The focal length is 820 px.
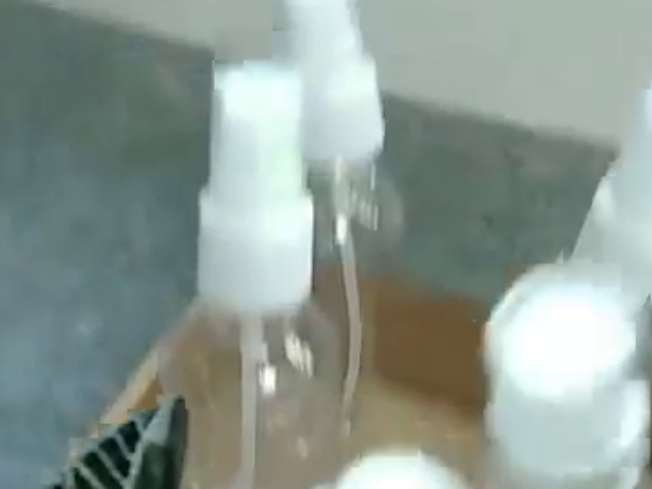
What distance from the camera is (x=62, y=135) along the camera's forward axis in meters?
0.37

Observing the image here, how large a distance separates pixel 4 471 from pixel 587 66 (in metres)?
0.28

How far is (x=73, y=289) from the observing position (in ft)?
1.00

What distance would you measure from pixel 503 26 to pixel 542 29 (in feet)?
0.05

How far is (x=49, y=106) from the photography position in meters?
0.39

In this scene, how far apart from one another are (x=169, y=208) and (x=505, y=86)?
0.533ft

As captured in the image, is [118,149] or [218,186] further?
[118,149]

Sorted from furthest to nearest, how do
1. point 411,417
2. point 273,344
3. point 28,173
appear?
point 28,173 > point 411,417 > point 273,344

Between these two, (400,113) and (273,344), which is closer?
(273,344)

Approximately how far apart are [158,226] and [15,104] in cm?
11.4

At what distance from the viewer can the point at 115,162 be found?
1.180 feet

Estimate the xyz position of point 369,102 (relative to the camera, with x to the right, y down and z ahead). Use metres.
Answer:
(0.010, -0.033, 0.190)

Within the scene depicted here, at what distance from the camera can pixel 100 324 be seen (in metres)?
0.29

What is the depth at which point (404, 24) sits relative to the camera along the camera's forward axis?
383 millimetres

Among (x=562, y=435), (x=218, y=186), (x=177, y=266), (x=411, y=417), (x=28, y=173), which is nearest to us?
(x=562, y=435)

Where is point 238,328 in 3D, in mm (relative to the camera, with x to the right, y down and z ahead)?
(-18, 17, 165)

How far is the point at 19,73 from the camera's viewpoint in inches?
15.90

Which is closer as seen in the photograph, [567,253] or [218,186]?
[218,186]

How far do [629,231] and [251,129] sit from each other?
0.09 m

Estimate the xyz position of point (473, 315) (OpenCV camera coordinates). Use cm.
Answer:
(4.8, 2.3, 27.0)

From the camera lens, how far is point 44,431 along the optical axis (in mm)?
262

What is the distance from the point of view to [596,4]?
34.3 centimetres
